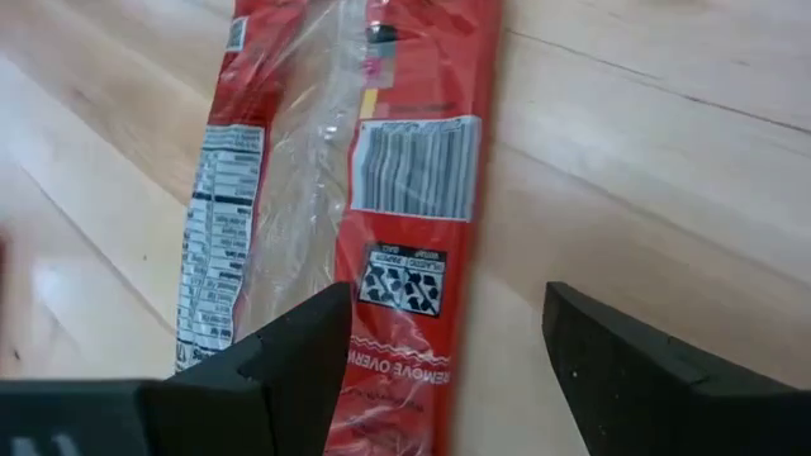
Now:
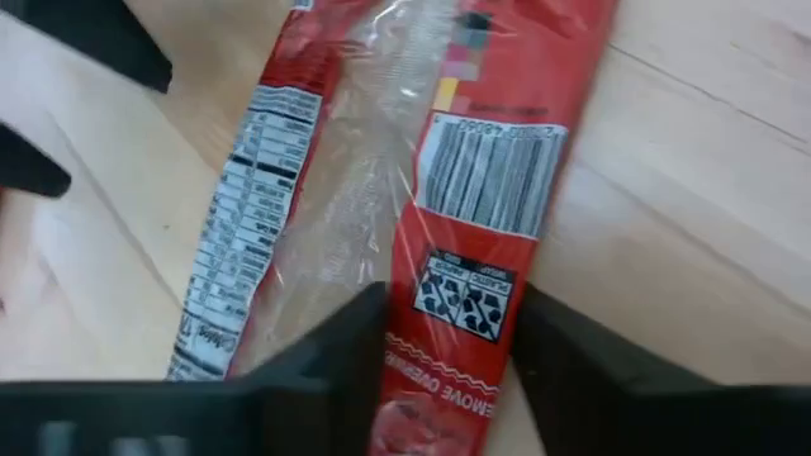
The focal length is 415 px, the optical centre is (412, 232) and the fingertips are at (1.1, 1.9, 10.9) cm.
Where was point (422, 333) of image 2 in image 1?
[368, 321]
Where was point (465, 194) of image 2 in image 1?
[395, 190]
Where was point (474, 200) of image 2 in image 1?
[404, 194]
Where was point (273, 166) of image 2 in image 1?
[231, 197]
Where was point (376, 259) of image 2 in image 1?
[326, 263]
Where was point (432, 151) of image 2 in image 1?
[363, 156]
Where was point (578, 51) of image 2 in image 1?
[475, 44]
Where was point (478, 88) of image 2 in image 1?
[395, 93]
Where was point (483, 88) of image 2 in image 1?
[399, 92]
